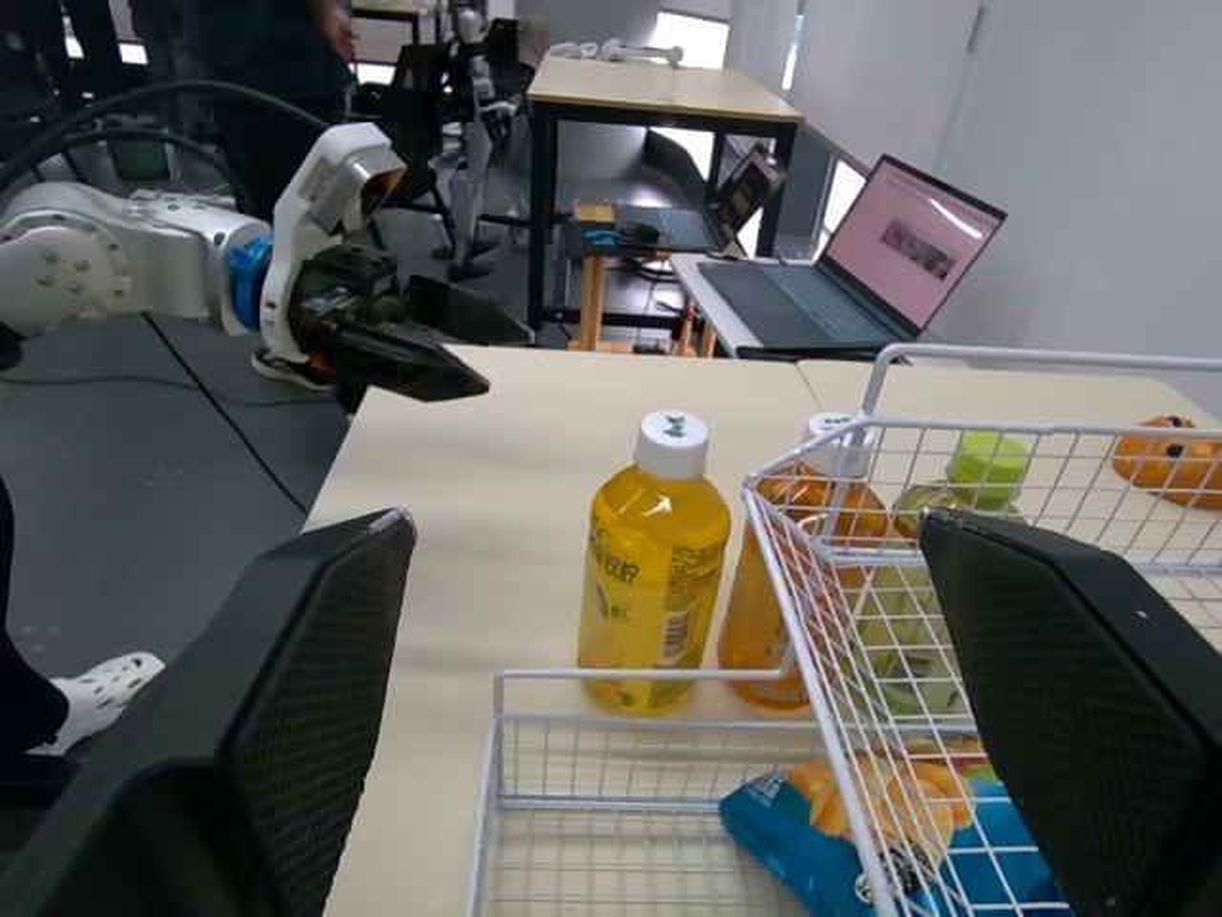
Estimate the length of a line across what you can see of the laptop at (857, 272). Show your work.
Physical size ≈ 35.0 cm
Endpoints: (754, 334), (977, 200)
Size in pixels = sqrt((977 - 754)^2 + (334 - 200)^2) = 260 px
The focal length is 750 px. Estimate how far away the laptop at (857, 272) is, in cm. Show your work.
Distance = focal length * physical size / size in pixels = 750 * 35.0 / 260 = 101.0 cm
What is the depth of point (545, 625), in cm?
41.9
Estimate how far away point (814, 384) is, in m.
0.694
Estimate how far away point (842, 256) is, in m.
1.215
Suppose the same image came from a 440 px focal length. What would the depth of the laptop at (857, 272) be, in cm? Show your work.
Distance = focal length * physical size / size in pixels = 440 * 35.0 / 260 = 59.2 cm
